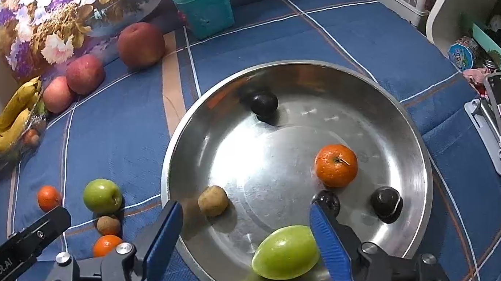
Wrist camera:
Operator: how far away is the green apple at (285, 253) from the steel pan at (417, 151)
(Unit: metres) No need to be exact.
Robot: 0.14 metres
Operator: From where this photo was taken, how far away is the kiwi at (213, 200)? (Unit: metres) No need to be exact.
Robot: 0.18 metres
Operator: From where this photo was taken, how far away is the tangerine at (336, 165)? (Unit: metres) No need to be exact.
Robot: 0.16 metres
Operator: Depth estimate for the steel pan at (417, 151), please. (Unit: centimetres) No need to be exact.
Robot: 15 centimetres
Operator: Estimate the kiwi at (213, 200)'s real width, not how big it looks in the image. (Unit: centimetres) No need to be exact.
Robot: 3 centimetres
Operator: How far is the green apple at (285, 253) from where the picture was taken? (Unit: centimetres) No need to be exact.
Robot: 14 centimetres
